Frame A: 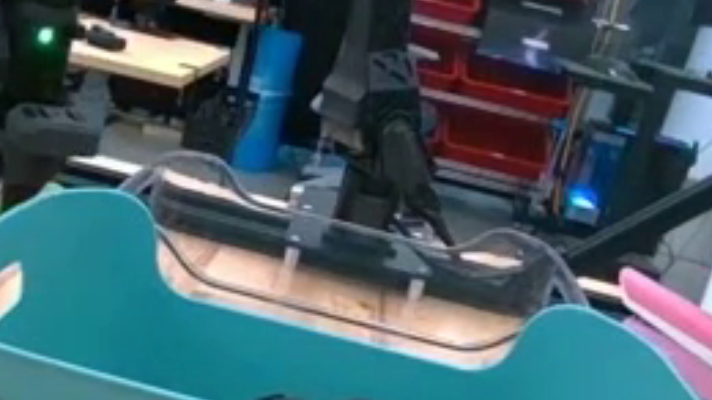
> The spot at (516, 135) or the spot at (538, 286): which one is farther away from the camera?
I think the spot at (516, 135).
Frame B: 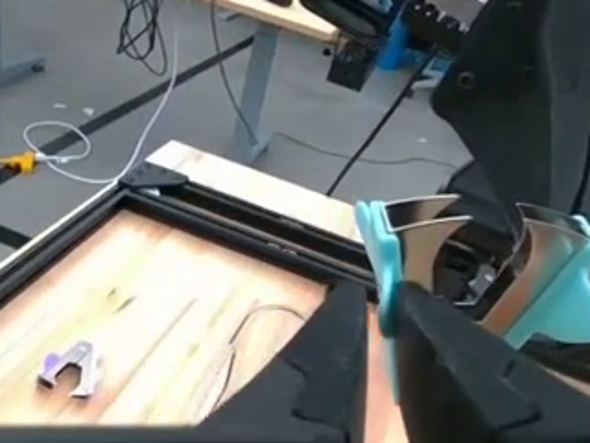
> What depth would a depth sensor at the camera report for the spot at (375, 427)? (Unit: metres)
0.50m from the camera.
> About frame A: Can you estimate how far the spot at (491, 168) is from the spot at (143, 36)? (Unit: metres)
2.27m or so.
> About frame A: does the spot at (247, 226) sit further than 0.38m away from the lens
yes
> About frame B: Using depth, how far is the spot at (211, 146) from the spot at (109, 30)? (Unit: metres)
My estimate is 1.33m.
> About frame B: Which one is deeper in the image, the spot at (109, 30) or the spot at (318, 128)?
The spot at (109, 30) lies farther out.
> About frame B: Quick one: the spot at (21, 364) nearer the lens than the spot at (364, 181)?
yes
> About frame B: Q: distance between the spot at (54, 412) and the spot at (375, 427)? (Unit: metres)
0.25m or so.
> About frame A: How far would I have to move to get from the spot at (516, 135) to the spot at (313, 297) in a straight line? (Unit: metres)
The distance is about 3.69m.
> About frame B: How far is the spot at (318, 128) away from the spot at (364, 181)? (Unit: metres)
Roughly 0.49m.
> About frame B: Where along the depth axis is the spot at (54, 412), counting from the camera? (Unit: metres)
0.45m or so.
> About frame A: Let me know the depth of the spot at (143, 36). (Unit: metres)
The depth is 2.38m.
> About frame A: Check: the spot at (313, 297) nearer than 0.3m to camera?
no
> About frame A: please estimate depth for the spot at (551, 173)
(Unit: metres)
About 4.07m.
